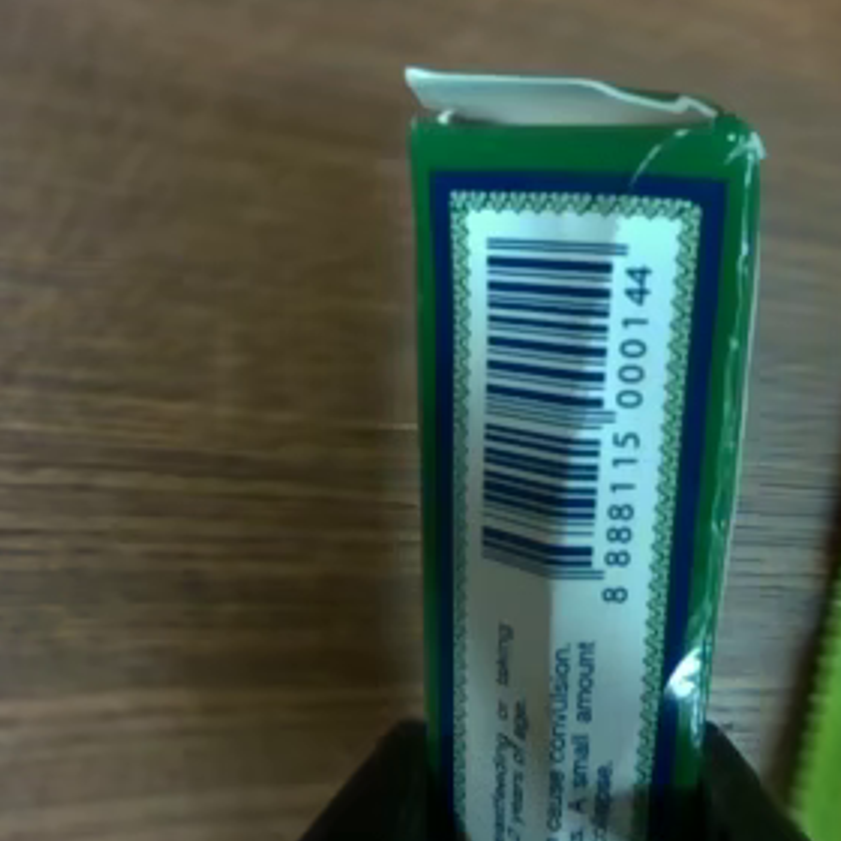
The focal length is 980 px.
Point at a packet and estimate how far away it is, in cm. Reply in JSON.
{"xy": [584, 175], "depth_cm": 6.3}
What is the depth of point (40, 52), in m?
0.096
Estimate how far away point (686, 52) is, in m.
0.129
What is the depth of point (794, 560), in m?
0.149
